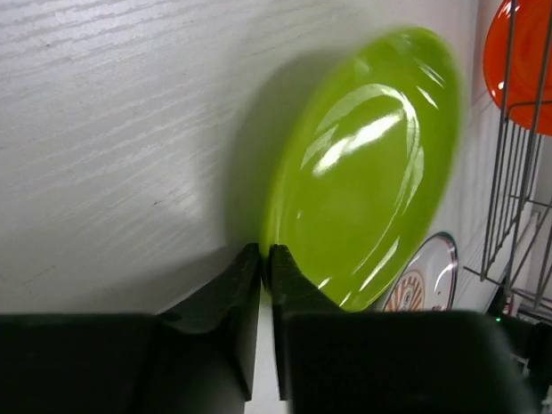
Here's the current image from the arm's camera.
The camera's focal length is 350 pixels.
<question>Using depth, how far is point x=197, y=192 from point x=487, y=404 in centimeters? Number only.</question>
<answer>10.7</answer>
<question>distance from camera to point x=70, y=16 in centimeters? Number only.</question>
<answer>8.6</answer>
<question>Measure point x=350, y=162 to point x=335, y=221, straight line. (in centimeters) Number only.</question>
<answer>3.1</answer>
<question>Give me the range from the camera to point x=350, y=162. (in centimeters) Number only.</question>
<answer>17.4</answer>
